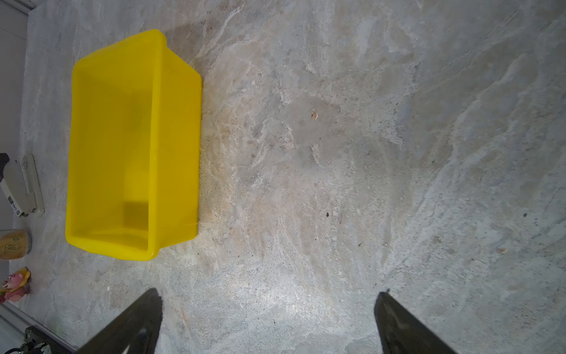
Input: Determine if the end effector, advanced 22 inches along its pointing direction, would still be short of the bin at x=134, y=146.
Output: no
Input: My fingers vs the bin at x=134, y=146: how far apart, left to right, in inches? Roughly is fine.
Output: left: 9 inches
